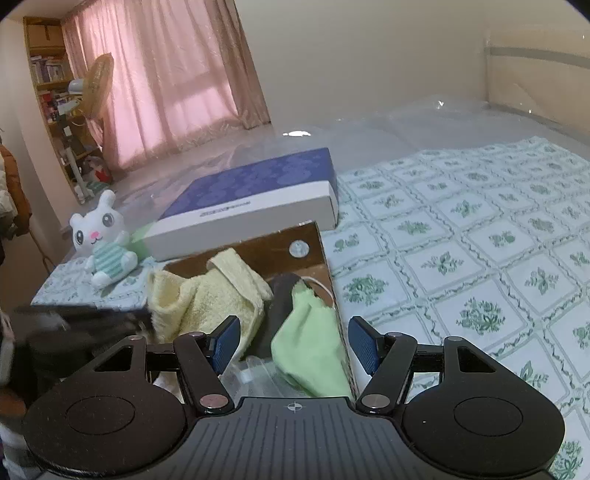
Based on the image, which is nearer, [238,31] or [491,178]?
[491,178]

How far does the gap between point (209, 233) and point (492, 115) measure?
1175 mm

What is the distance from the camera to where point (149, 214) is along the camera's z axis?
0.753 meters

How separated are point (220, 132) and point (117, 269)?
5.399 ft

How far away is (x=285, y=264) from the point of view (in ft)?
1.170

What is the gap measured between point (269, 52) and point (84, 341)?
1.252 metres

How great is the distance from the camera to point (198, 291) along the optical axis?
24.9 centimetres

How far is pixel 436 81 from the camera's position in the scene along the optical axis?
104.1cm

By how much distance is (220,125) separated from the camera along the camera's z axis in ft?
5.877

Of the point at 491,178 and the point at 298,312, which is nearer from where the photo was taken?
the point at 298,312

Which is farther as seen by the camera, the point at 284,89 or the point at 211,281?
the point at 284,89

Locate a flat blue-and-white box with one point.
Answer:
(254,198)

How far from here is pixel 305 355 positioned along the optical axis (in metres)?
0.195

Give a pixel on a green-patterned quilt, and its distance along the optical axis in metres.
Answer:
(461, 258), 0.290 metres

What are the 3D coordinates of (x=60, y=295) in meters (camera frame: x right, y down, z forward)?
(-0.593, 0.101, 0.506)

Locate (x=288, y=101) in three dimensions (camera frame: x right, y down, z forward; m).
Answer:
(-0.028, -0.685, 1.098)

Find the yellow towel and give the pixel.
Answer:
(206, 295)

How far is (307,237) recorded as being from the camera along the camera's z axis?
0.339m

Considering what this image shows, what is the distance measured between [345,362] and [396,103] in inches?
51.11

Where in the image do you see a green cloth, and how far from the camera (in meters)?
(313, 346), 0.199 meters

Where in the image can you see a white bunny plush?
[103,239]

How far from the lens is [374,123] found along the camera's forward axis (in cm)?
92.0
